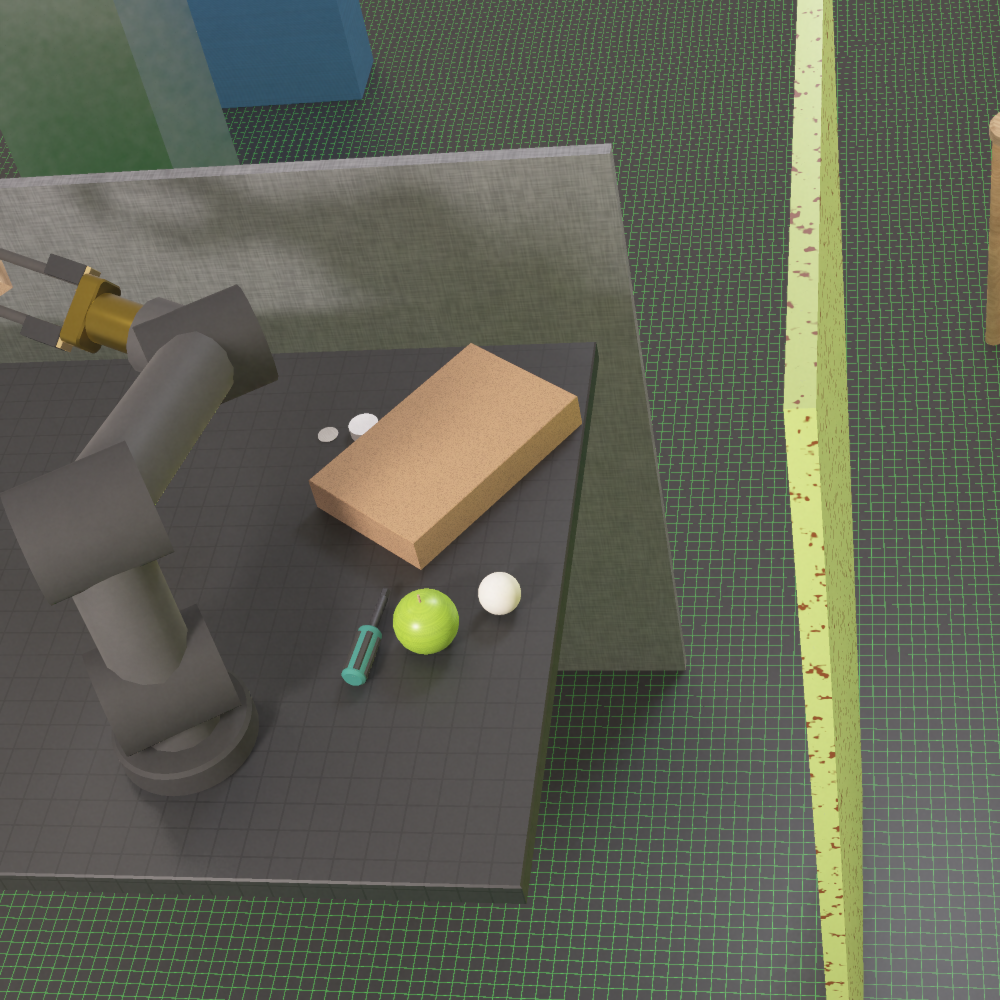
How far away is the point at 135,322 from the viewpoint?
188.7 cm

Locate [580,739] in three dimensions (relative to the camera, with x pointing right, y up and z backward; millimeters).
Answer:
(123, -367, -2826)

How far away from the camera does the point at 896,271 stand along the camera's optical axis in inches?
135.56

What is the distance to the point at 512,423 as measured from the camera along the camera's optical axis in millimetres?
1978

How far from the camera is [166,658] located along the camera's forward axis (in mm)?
1679

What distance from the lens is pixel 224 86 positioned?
4146 mm

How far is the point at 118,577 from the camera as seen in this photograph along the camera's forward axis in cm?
160.4

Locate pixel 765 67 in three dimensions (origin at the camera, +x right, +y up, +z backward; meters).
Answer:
(0.570, 0.929, -3.961)

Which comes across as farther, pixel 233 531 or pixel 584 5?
pixel 584 5

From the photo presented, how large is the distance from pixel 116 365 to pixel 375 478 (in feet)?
1.47

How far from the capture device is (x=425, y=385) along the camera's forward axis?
2043 mm

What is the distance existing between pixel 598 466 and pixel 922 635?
2.112 feet

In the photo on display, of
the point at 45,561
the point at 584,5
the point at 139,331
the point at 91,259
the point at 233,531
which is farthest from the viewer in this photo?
the point at 584,5

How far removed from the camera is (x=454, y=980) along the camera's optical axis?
2.58m

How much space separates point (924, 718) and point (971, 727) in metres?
0.07

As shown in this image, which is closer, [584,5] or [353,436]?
[353,436]

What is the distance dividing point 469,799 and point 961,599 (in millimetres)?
1410
